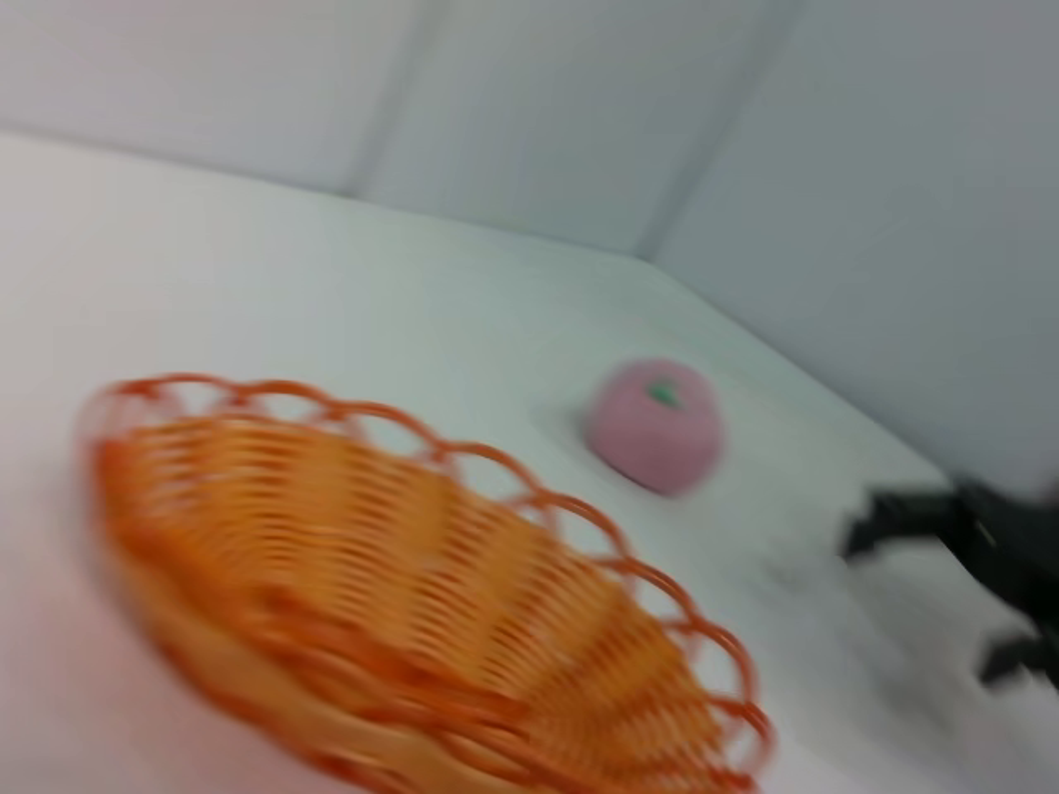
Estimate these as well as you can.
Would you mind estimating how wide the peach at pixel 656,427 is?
64 mm.
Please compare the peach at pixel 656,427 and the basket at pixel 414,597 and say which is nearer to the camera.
The basket.
